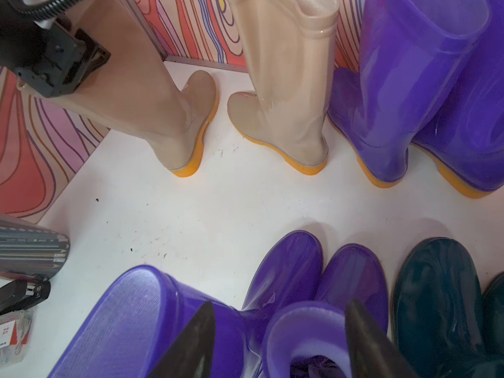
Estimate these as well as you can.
With respect to the fingers, the purple boot located at column 427, row 12 is located on the right.
Using the gripper's own axes, the move from the fingertips to the beige boot located at column 283, row 6 is 1 mm to the left, 110 mm up and 230 mm forward.
The gripper's remaining advance to be level with the purple boot located at column 427, row 12 is 155 mm.
